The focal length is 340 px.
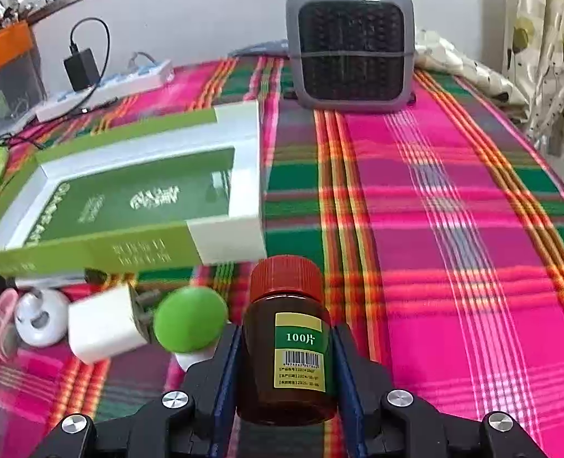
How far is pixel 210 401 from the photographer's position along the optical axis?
2.91 inches

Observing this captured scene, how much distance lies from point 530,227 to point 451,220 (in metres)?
0.062

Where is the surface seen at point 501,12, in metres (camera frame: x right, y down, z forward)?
(0.478, -0.487, 0.516)

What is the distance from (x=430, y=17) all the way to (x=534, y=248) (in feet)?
1.989

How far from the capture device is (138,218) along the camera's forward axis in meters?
0.231

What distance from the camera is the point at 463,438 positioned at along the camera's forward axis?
2.42 inches

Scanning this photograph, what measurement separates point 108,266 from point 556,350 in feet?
0.856

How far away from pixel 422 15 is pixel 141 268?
698 mm

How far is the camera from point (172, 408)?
0.231 feet

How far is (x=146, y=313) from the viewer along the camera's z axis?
6.47 inches

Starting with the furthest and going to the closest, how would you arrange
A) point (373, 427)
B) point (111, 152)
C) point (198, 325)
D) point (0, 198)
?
point (111, 152) → point (0, 198) → point (198, 325) → point (373, 427)

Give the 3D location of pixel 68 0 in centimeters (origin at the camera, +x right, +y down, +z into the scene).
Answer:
(-46.1, -50.9, 50.6)

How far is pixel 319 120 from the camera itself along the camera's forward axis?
0.310 meters

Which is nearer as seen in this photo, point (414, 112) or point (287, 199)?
point (287, 199)

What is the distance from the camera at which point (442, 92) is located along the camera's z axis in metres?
0.359

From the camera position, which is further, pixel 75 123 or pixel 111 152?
pixel 75 123

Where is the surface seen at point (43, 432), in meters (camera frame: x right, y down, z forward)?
(-0.125, 0.104, 0.121)

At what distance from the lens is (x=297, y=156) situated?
0.266 metres

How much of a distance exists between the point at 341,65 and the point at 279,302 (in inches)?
9.83

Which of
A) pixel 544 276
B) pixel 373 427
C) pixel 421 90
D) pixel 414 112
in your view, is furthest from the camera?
pixel 421 90

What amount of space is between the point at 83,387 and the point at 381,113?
33.2cm

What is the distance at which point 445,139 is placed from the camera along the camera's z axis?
0.900ft

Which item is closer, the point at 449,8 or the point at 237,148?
the point at 237,148
